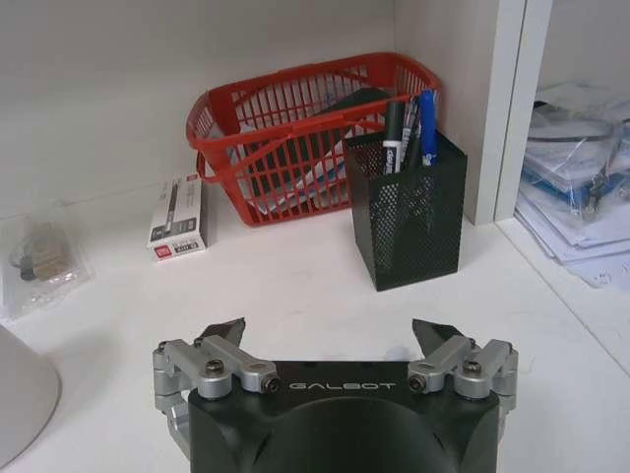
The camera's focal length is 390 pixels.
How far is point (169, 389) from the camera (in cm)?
16.5
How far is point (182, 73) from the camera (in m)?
0.47
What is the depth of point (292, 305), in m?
0.33
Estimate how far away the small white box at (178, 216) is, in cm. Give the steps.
Actual size ≈ 6.3 cm
Endpoints: (152, 217), (206, 215)
Size in the image = √((206 - 152)² + (217 - 215)²) = 54 px
Depth = focal length × actual size / size in the image = 390 × 6.3 / 54 = 45.5 cm
